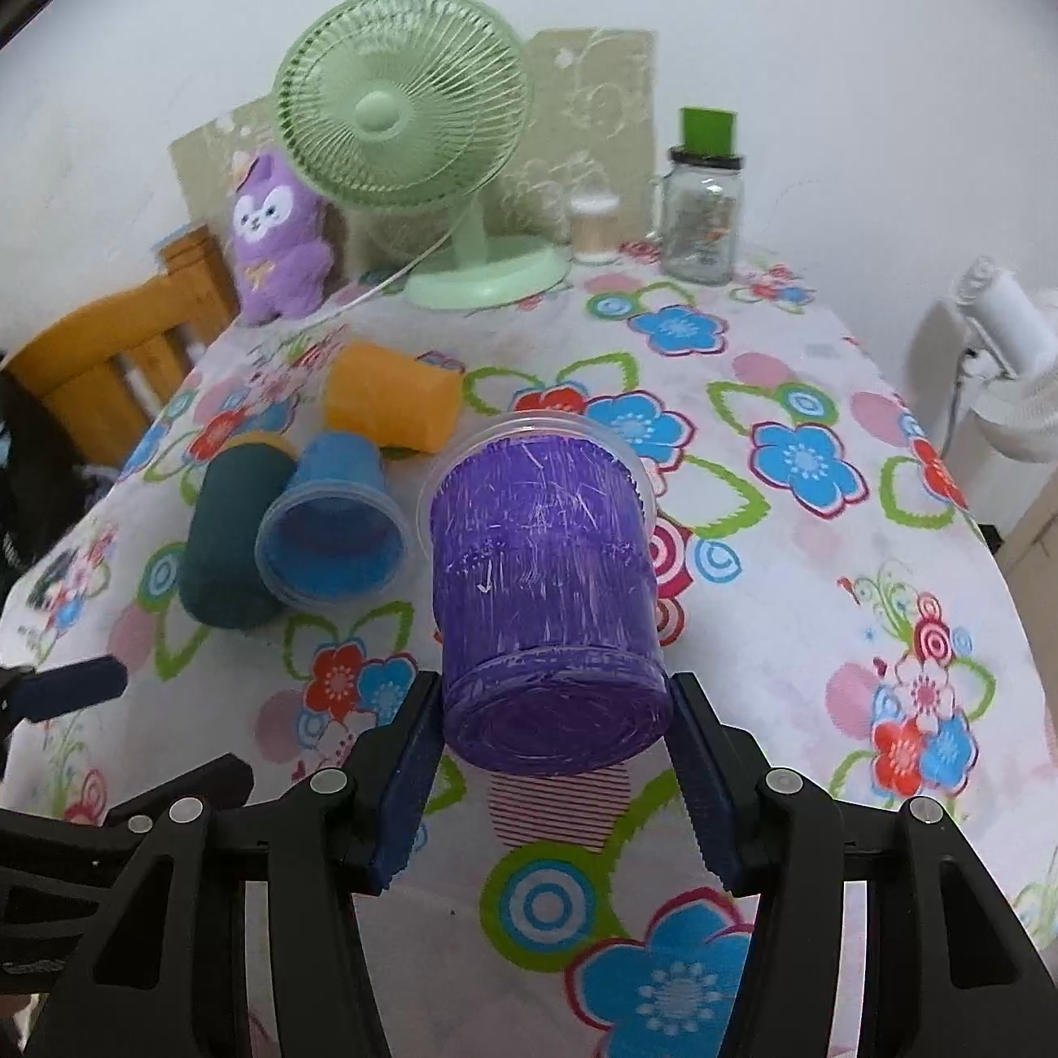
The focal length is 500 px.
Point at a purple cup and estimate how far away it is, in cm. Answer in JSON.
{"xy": [548, 587], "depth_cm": 10.4}
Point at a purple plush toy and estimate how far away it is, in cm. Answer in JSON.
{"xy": [275, 237], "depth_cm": 40.5}
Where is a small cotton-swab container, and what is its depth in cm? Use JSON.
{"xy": [596, 229], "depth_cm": 45.1}
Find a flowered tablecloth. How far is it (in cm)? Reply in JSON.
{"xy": [804, 570], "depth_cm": 24.0}
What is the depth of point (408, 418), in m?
0.278
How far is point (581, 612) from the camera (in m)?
0.101
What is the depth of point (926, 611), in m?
0.218
